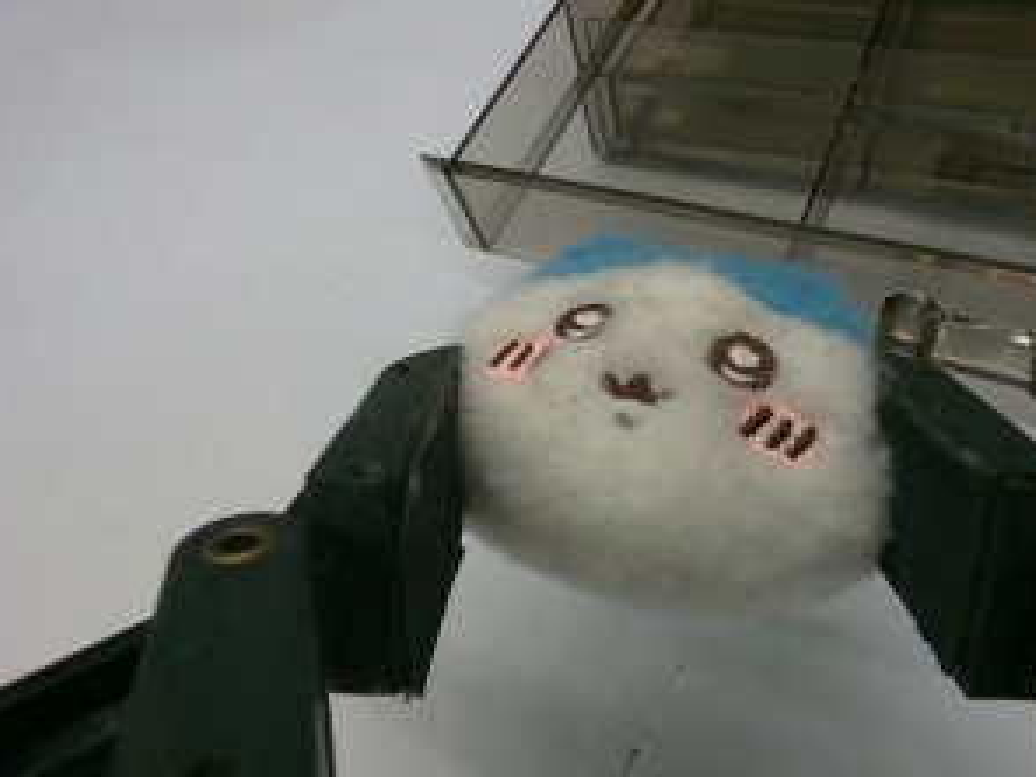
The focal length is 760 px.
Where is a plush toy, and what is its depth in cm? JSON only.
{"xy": [666, 439], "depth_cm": 8.5}
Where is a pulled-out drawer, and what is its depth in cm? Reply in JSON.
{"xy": [971, 183], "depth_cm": 18.0}
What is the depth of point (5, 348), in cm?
24.4
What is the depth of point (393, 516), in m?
0.069
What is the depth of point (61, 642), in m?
0.178
